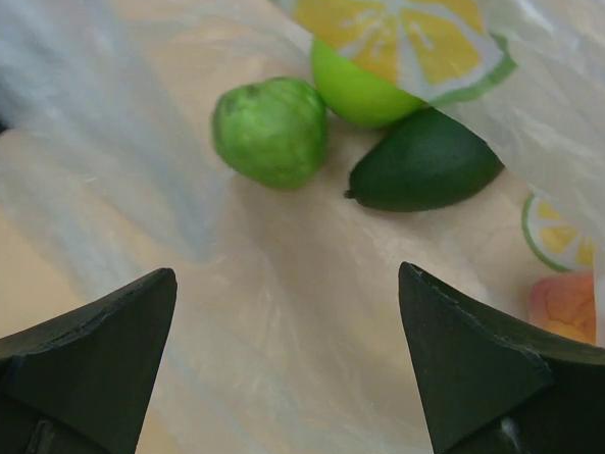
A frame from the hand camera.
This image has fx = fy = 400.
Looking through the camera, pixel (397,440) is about 10 inches away.
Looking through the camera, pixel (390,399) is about 10 inches away.
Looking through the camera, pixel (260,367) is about 11 inches away.
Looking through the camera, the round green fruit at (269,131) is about 9 inches away.
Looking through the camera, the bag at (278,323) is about 11 inches away.
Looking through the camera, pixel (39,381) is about 3 inches away.
